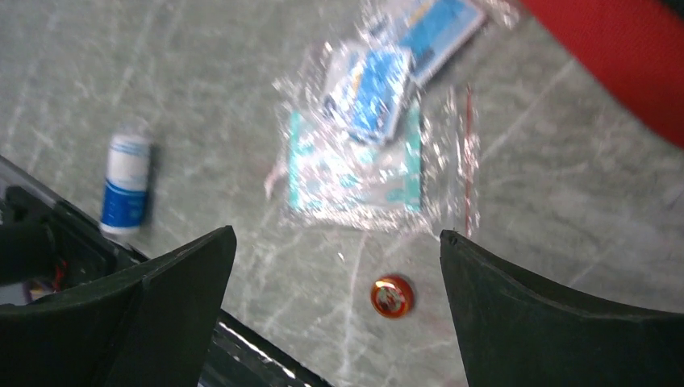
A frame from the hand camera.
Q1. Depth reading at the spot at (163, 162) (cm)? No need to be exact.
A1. 30 centimetres

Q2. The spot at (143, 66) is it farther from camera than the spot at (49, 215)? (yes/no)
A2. no

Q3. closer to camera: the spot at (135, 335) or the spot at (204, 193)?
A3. the spot at (135, 335)

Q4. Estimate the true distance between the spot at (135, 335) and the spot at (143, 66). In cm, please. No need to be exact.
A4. 30 centimetres

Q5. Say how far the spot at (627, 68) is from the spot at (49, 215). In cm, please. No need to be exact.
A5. 50 centimetres

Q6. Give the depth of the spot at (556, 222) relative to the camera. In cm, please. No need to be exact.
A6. 18 centimetres

